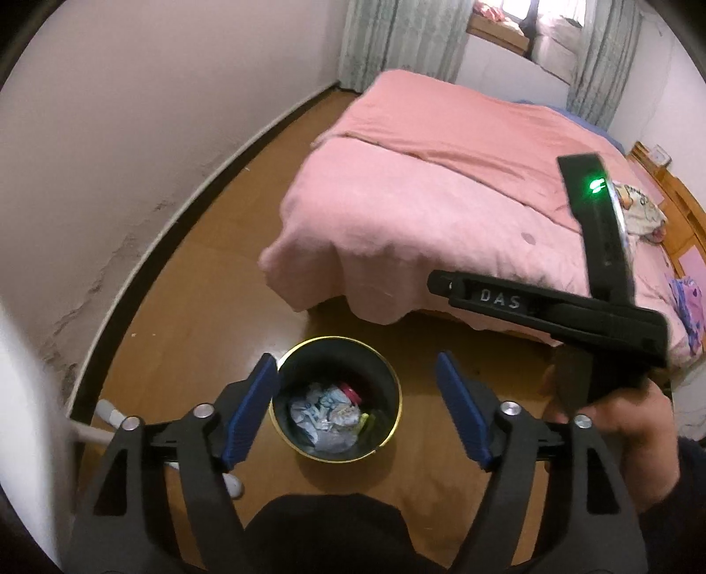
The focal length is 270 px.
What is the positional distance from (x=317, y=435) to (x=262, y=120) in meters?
1.377

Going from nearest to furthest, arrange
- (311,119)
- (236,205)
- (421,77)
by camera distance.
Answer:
(236,205)
(421,77)
(311,119)

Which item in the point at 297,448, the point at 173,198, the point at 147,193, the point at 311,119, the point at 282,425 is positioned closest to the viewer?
the point at 297,448

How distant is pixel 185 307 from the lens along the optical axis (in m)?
0.701

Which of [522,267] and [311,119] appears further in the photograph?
[311,119]

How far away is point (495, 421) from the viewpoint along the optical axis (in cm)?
7.1

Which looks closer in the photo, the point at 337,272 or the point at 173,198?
the point at 337,272

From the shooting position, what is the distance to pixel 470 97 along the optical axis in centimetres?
121.2

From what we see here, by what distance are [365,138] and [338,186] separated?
263 mm

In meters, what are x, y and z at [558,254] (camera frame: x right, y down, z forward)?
(0.462, -0.070, 0.483)

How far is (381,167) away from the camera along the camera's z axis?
1.756 ft

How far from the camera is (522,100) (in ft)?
5.306

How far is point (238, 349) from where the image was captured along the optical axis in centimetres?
66.3

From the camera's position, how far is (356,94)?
205.9cm

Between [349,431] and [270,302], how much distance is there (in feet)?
1.387

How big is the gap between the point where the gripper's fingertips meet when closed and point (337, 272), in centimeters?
32.3

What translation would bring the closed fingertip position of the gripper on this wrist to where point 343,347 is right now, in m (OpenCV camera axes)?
(-0.019, 0.081, 0.372)

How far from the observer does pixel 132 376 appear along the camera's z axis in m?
0.545

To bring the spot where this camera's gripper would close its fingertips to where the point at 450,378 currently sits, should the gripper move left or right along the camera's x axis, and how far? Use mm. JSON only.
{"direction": "right", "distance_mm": 38}

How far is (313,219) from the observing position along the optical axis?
1.312 feet

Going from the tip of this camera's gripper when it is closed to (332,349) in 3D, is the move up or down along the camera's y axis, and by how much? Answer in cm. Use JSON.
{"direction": "down", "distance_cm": 8.8}

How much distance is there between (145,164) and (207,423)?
33.00 inches

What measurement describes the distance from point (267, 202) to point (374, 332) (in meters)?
0.668

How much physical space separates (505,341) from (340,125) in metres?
0.826

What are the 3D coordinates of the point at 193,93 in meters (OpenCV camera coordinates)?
(-0.530, -0.633, 0.603)

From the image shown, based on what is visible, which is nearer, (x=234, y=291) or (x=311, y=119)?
(x=234, y=291)

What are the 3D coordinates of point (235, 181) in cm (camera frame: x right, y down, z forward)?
(-53.0, -46.6, 106.7)
